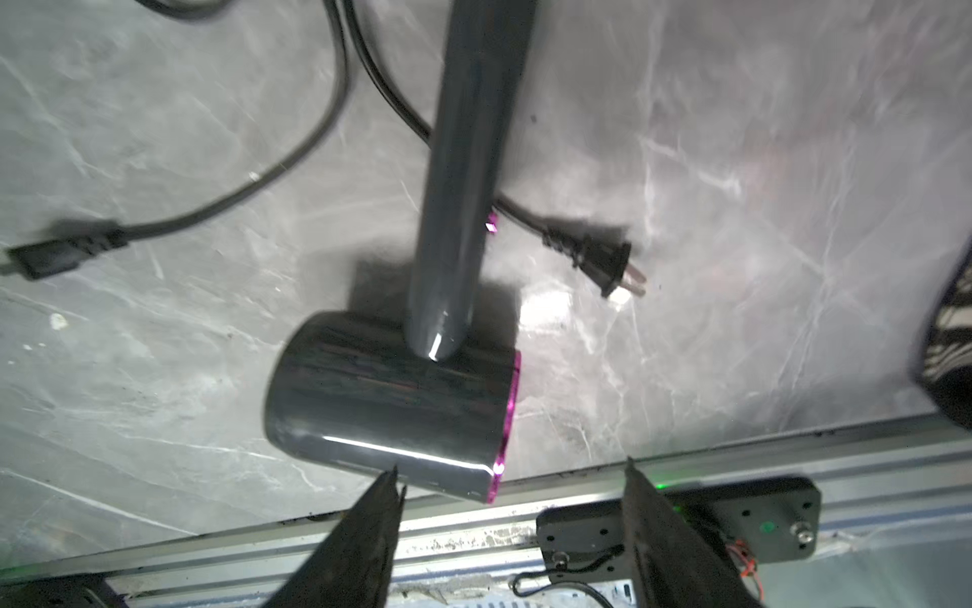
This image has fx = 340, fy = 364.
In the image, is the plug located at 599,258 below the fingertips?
No
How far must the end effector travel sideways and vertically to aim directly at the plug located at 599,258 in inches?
Right by 2.0 inches and up by 0.9 inches
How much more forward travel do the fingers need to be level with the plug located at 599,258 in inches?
Approximately 4.2 inches
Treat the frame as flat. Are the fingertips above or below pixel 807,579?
Above
